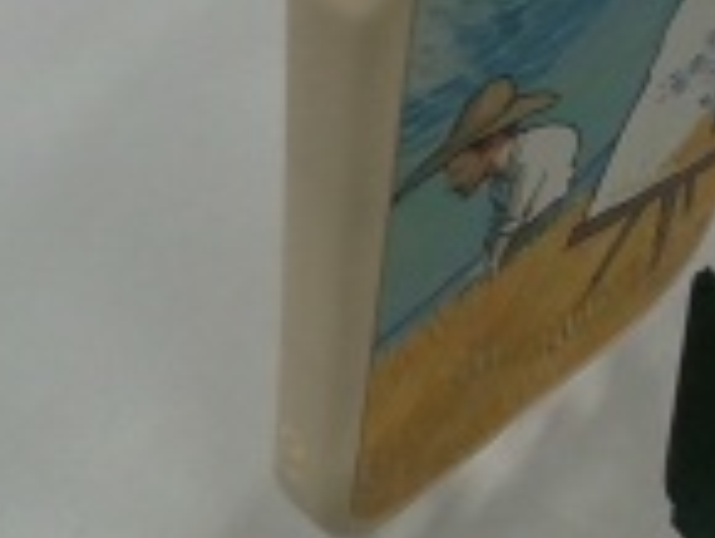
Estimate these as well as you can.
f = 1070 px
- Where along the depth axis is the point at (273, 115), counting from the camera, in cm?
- 21.1 centimeters
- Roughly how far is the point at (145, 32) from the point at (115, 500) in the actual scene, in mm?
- 104 millimeters
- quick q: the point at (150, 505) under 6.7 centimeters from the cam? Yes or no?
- no
